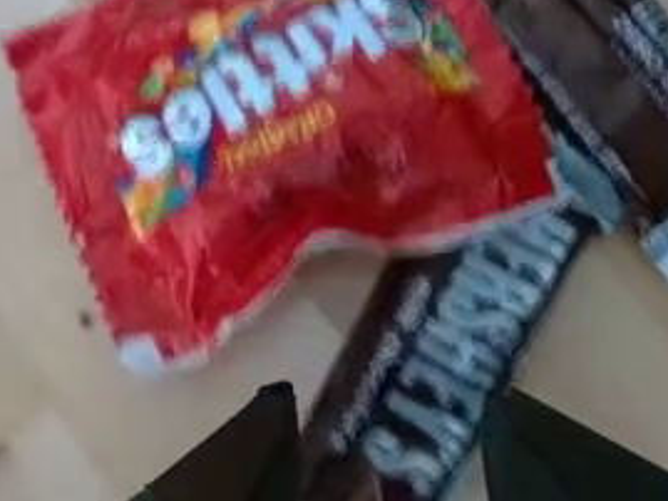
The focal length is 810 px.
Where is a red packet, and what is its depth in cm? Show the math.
Position in the image: (276, 100)
Endpoints: (62, 210), (491, 19)
Size in the image = √((491 - 62)² + (210 - 19)²) = 470 px
Actual size ≈ 8.0 cm
Depth = focal length · actual size / size in the image = 810 · 8.0 / 470 = 13.8 cm
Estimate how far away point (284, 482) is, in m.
0.09
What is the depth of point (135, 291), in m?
0.13
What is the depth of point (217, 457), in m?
0.08
